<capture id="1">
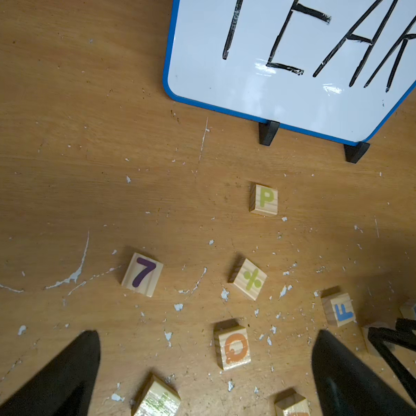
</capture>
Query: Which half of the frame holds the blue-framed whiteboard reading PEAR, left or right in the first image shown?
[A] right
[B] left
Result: [A] right
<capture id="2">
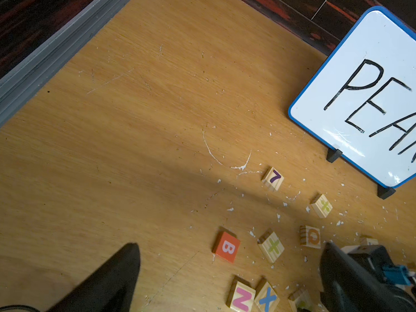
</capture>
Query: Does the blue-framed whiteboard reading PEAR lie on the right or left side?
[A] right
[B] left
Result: [A] right
